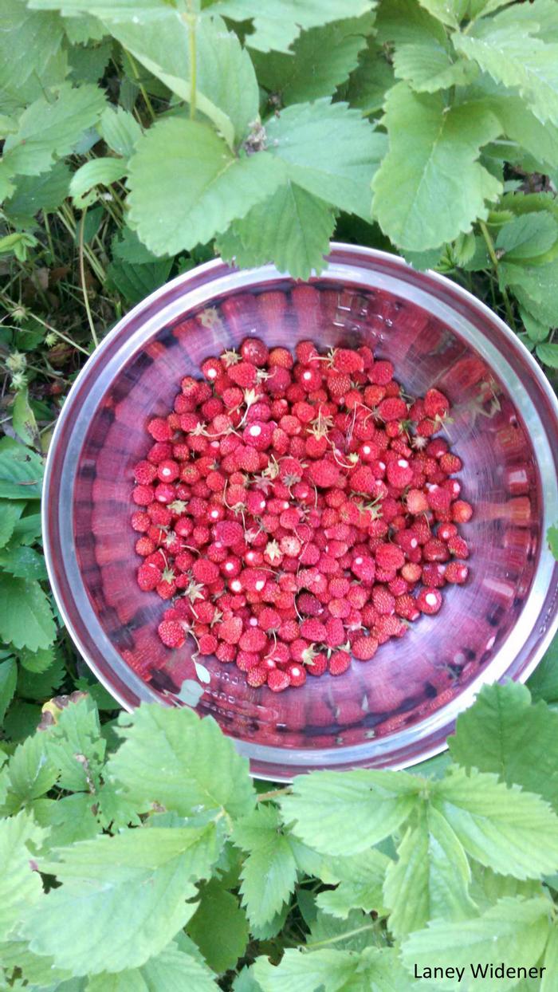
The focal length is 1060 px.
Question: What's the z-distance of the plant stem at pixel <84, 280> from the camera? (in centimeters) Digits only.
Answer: 54.7

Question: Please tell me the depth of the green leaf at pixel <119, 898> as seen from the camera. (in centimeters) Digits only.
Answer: 34.0

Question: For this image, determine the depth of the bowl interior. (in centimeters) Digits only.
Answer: 52.2

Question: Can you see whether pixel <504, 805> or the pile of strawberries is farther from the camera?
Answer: pile of strawberries

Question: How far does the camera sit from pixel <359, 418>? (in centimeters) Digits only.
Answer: 53.0

